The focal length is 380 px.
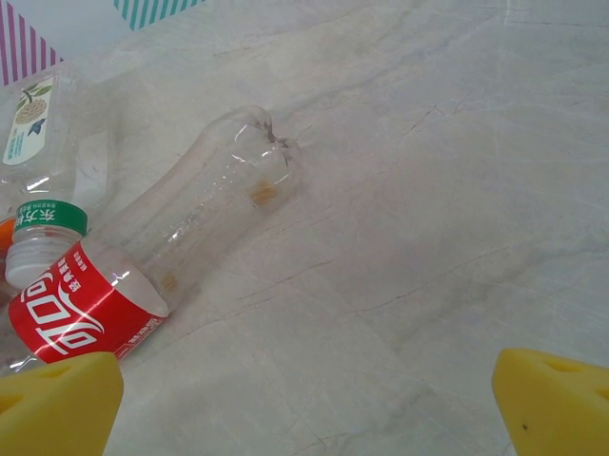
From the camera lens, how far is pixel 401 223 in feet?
0.692

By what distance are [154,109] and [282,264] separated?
0.193 metres

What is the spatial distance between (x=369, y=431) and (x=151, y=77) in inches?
13.04

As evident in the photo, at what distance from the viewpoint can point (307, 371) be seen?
18.8 cm

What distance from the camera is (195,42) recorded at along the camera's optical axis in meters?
0.344

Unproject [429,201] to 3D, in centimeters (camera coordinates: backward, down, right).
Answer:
(-21.2, -1.6, 7.4)

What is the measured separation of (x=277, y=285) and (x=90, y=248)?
3.86 inches

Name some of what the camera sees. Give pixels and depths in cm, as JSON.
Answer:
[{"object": "red-labelled bottle", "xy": [85, 309], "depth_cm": 17.3}]

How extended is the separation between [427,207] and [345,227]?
0.155 ft

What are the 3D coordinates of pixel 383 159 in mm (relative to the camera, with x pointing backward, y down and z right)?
(-233, -44, 52)

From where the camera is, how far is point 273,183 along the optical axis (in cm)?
24.0

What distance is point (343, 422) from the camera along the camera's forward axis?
174 mm

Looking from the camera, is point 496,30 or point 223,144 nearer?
point 223,144

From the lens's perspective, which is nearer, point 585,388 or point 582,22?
point 585,388

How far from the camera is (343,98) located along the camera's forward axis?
0.264 metres

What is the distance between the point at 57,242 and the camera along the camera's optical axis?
22.3 cm

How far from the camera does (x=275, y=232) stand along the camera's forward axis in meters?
0.230

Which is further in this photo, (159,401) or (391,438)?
(159,401)
